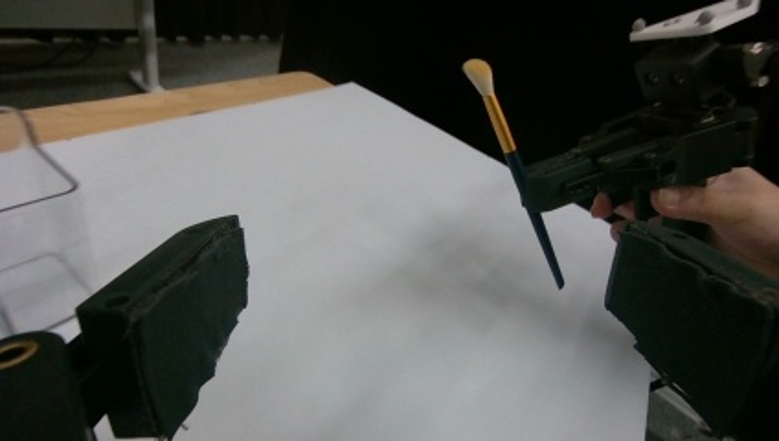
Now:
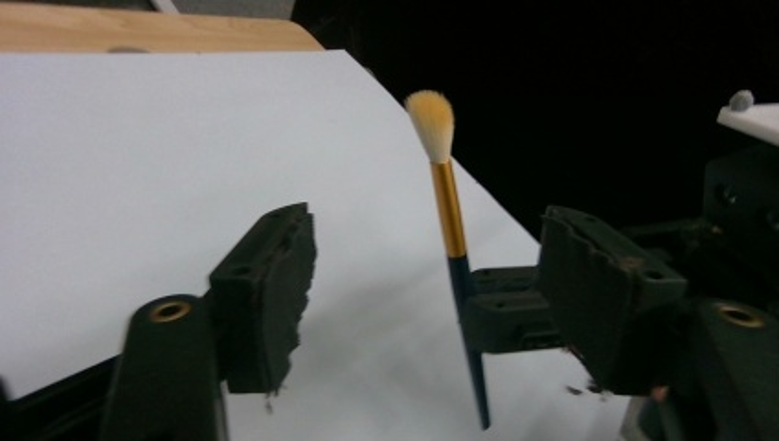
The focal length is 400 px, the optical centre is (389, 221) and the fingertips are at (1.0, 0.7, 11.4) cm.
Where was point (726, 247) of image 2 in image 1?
[665, 109]
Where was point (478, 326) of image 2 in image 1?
[535, 194]
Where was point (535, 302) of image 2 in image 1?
[567, 165]
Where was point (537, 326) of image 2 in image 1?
[573, 179]
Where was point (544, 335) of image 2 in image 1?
[579, 183]
